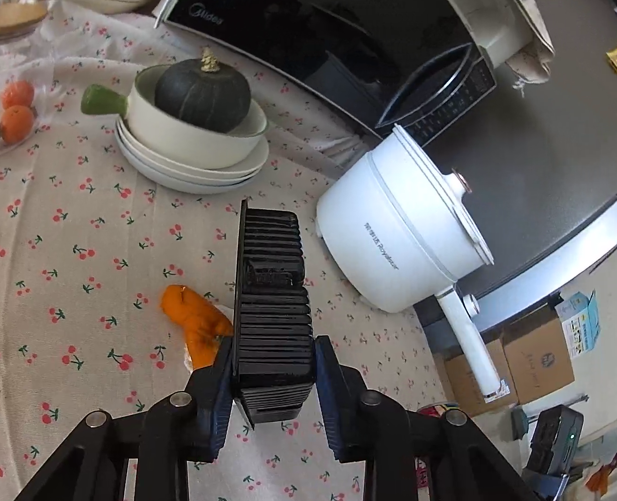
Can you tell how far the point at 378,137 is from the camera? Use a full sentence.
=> In camera coordinates, the point at 378,137 has a depth of 43.2 cm.
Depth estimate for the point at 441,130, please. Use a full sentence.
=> The point at 441,130 appears at a camera distance of 44.0 cm.
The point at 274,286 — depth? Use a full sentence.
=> The estimated depth of the point at 274,286 from the camera is 12.0 cm.
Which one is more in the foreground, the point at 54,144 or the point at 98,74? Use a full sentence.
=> Weighing the point at 54,144 against the point at 98,74 for camera distance, the nearer is the point at 54,144.
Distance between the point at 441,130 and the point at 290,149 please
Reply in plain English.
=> Straight-line distance, the point at 441,130 to the point at 290,149: 27.0 cm.
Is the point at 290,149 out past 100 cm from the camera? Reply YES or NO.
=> NO
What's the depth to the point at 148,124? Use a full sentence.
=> The point at 148,124 appears at a camera distance of 19.9 cm.
